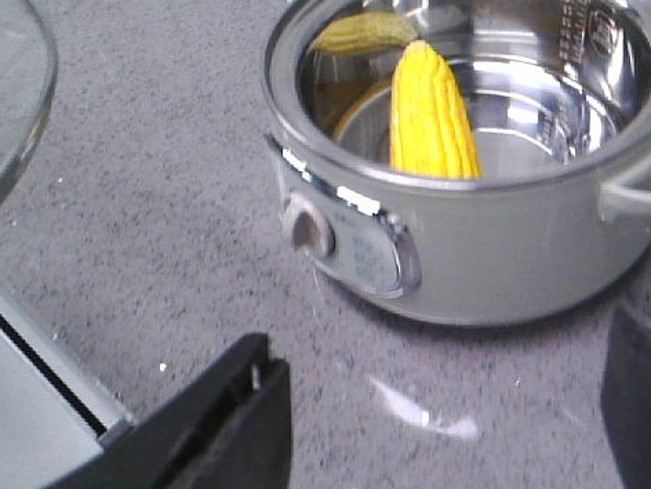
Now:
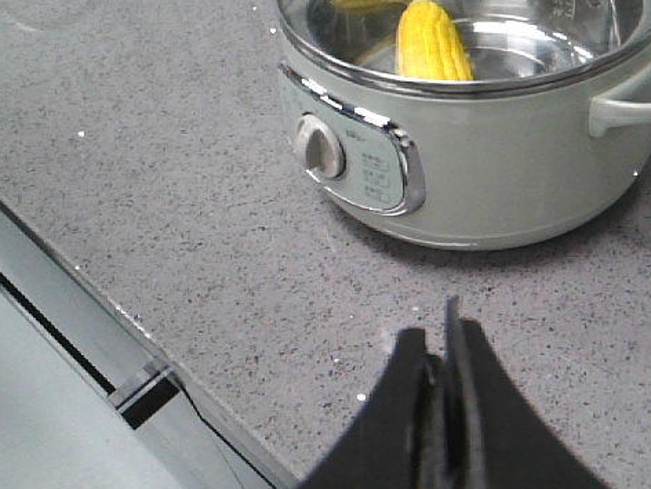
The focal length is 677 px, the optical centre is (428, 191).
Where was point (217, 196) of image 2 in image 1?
[202, 254]
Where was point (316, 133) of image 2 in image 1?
[303, 214]
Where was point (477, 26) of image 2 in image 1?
[478, 66]
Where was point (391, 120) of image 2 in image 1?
[382, 207]
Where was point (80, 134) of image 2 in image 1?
[59, 180]
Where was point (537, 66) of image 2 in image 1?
[542, 116]
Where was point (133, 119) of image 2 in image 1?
[115, 162]
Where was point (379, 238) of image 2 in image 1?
[373, 307]
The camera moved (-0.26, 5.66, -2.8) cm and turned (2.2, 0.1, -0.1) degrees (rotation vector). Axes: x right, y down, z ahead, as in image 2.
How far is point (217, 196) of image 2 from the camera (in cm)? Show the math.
Same point in image 1: (202, 254)
Lens distortion: small
With the camera's turn undone = (202, 254) rotated by (-2.2, -0.1, 0.1) degrees = (200, 280)
Disparity in y = 280 − 196 = 84 px
Pixels from centre = 280 − 191 = 89 px
Depth = (focal length × move down − pixels from centre × move ahead) / disparity = (677 × 5.66 − 89 × (-2.8)) / 84 = (3831.82 − (-249.2)) / 84 = 4081.02 / 84 = 48.6 cm
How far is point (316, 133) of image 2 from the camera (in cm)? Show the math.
Same point in image 1: (303, 214)
Lens distortion: small
With the camera's turn undone = (303, 214) rotated by (-2.2, -0.1, 0.1) degrees = (301, 240)
Disparity in y = 240 − 133 = 107 px
Pixels from centre = 240 − 191 = 49 px
Depth = (focal length × move down − pixels from centre × move ahead) / disparity = (677 × 5.66 − 49 × (-2.8)) / 107 = (3831.82 − (-137.2)) / 107 = 3969.02 / 107 = 37.1 cm
